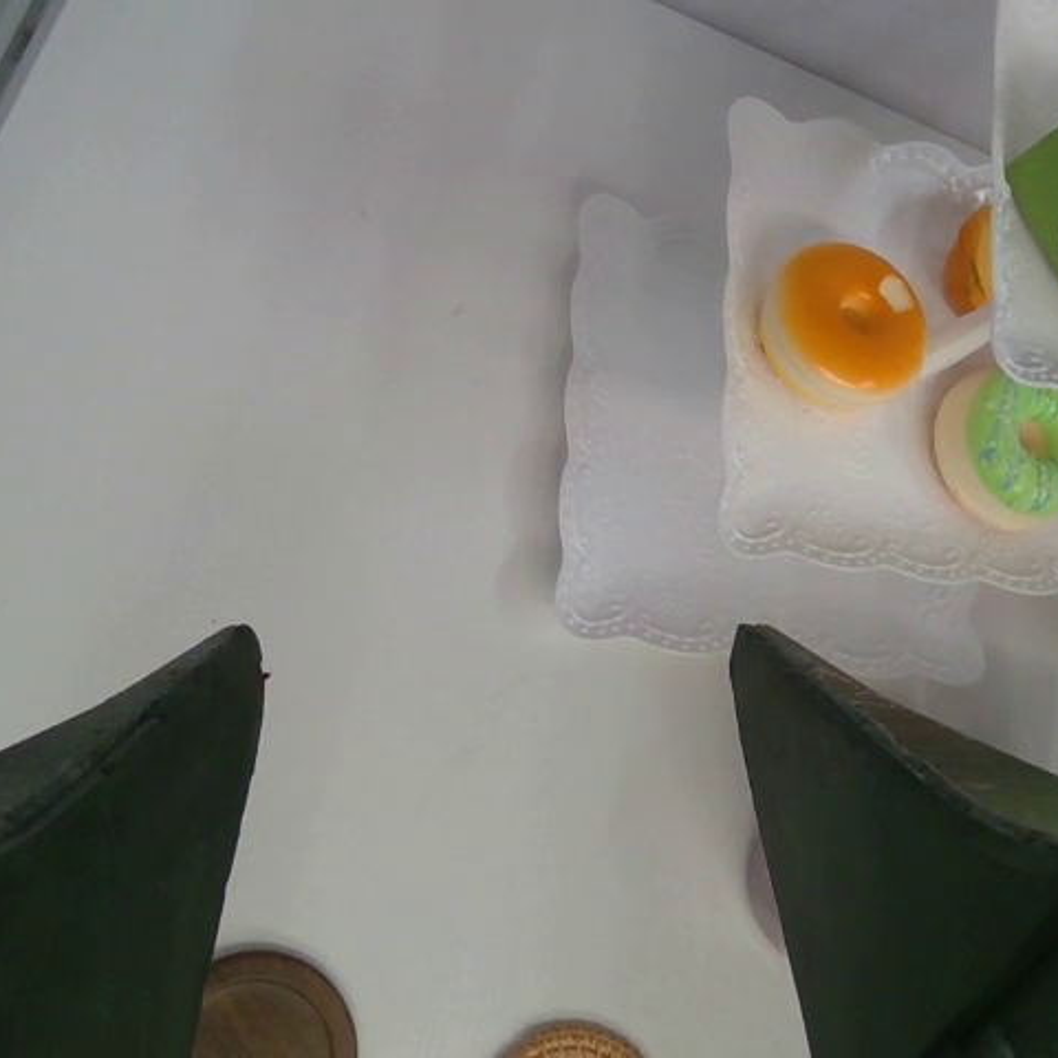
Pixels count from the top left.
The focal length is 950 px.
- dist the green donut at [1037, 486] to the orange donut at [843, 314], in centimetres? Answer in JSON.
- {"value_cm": 10.4}
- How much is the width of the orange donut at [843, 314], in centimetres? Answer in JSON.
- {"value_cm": 6.6}
